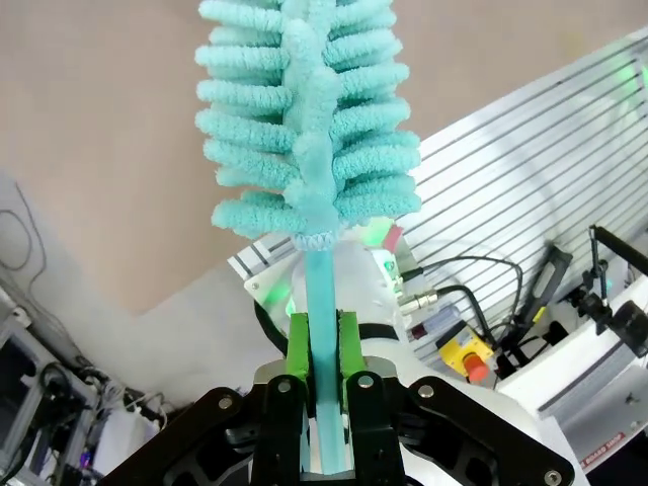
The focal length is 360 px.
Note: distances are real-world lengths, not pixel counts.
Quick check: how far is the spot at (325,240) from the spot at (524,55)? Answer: roughly 14.3 in
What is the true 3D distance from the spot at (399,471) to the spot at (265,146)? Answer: roughly 3.5 in
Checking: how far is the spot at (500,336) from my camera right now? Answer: The camera is 27.5 in from the spot at (500,336).
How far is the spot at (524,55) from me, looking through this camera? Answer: The spot at (524,55) sits about 12.4 in away.
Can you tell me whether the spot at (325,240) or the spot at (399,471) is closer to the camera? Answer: The spot at (399,471), by the look of it.
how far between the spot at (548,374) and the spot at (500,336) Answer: Around 5.3 in, point to point.
